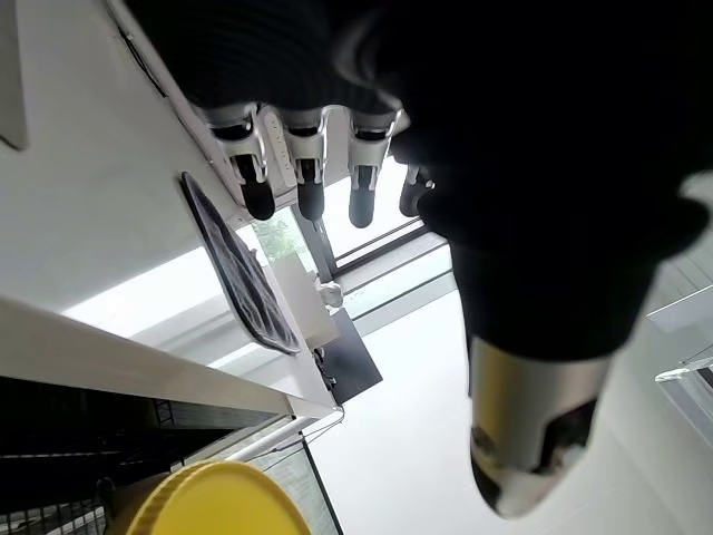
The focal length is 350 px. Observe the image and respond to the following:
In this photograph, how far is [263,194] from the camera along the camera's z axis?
17.0 centimetres

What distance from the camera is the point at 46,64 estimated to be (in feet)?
0.64

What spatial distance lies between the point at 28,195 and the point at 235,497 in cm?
25.7

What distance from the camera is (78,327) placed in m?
0.13

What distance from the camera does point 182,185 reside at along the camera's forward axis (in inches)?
15.34

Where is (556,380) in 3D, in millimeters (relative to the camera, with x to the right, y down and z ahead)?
(40, 19, 71)

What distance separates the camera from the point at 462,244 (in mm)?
62

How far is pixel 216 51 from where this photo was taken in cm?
7.0

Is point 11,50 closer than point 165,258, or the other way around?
point 11,50

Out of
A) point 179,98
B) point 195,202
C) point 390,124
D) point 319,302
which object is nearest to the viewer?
point 390,124

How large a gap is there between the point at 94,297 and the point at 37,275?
0.03 metres

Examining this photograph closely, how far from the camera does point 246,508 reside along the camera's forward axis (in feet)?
0.93

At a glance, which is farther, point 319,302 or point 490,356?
point 319,302

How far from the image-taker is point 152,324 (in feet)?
0.58

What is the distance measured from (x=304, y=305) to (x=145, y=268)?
835 millimetres

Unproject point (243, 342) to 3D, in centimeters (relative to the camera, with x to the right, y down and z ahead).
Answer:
(-10.8, 5.3, 31.9)

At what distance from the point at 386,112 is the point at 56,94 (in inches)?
7.76

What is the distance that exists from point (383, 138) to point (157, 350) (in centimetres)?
14.5

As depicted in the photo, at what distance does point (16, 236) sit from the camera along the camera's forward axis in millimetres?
111

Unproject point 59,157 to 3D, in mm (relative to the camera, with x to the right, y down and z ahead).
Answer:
(-137, -58, 159)

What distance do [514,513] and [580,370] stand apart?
0.157 feet

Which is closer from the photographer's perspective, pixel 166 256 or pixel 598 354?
pixel 598 354

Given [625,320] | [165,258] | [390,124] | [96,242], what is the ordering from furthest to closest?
[165,258], [96,242], [390,124], [625,320]
